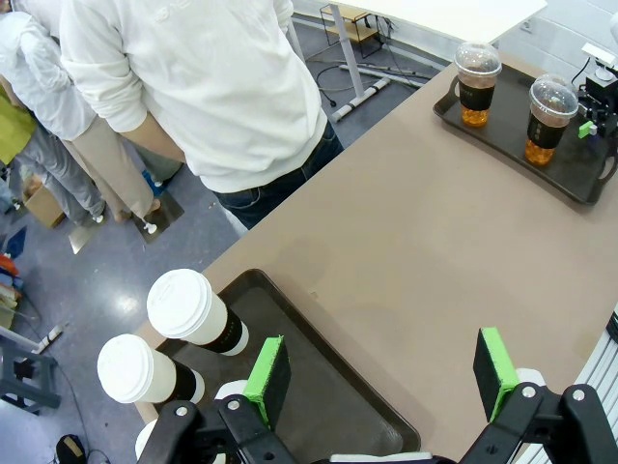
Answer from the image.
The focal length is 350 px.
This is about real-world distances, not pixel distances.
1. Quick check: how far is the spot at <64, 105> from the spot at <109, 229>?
1.04 m
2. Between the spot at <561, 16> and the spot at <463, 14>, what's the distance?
0.85 m
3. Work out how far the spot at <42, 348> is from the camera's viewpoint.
1.69 m
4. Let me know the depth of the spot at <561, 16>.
1.16 m
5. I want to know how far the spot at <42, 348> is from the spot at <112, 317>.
0.64 m
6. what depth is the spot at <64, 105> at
1.24 m
